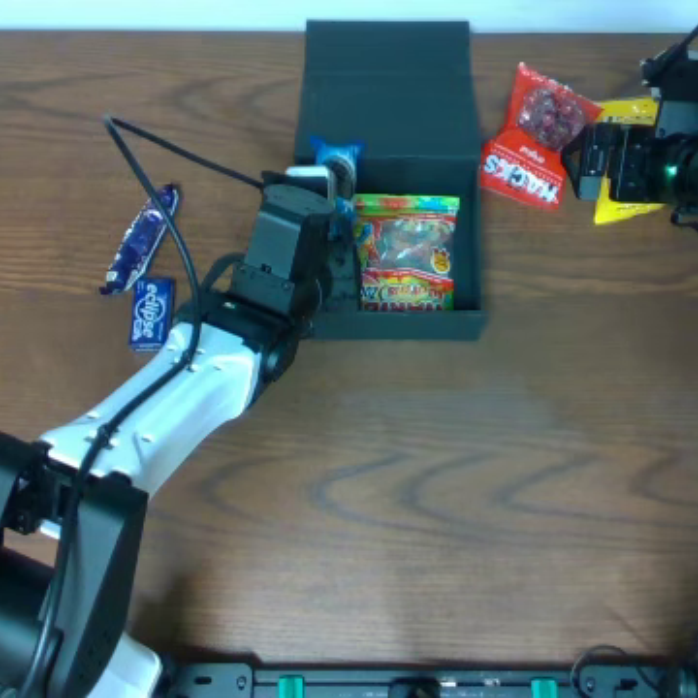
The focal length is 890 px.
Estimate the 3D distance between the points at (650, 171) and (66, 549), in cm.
56.1
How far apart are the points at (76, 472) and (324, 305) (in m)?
0.37
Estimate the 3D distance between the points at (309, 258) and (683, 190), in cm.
31.6
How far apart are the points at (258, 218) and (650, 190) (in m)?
0.35
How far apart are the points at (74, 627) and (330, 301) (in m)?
0.42
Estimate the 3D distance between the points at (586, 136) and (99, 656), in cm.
56.7
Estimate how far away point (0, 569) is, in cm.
46.5
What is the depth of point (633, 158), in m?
0.76
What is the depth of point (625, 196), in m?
0.77
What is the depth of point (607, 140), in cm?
77.1
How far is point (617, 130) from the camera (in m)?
0.77
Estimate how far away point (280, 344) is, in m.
0.65
